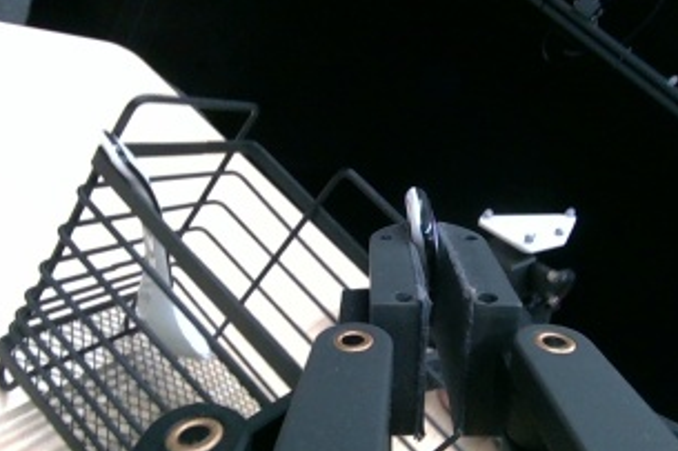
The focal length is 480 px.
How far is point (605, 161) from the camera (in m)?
1.064
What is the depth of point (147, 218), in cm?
13.7
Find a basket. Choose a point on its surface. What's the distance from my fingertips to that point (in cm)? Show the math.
Where the fingertips would meet: pixel (423, 258), depth ≈ 11.2 cm
Basket: pixel (63, 338), depth ≈ 17.9 cm
Ahead = object depth − fingertip depth = 17.9 − 11.2 = 6.7 cm
Right of the fingertips ≈ -12.9 cm
Down from the fingertips ≈ 3.4 cm
Distance = √(ahead² + right² + down²) = √(6.7² + (-12.9)² + 3.4²) = 14.9 cm
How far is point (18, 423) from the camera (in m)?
0.194
